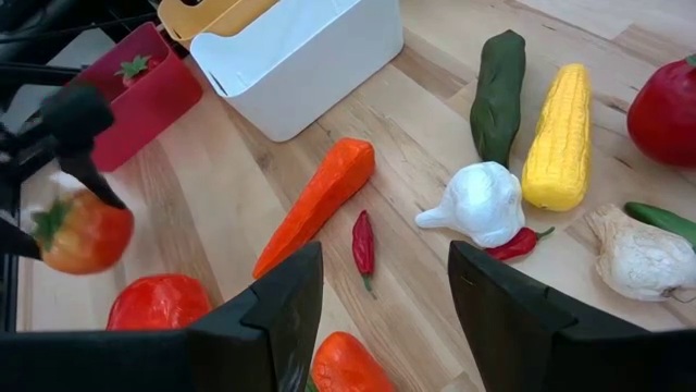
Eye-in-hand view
Is 2.6 inches forward too short, in the sense that the gripper's fingertips would stop short of the red chili? Answer yes or no.
yes
From the orange carrot, is the gripper toward the left or right edge of the image?
right
Work out the camera-relative left/right, up/down and forward/back move that takes the orange carrot located at (x=315, y=201) to the spot where the red chili located at (x=362, y=242) is. I need it in inches.
1.5 to the right, 1.2 down and 0.7 back
